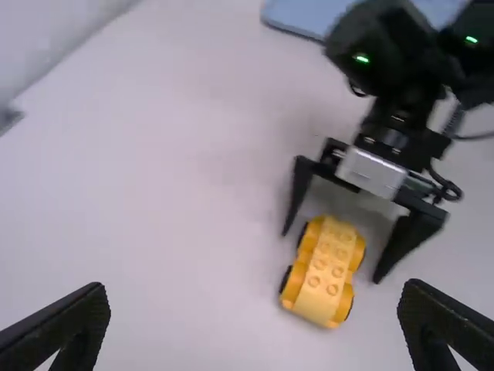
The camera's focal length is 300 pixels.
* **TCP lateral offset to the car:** 57 mm right
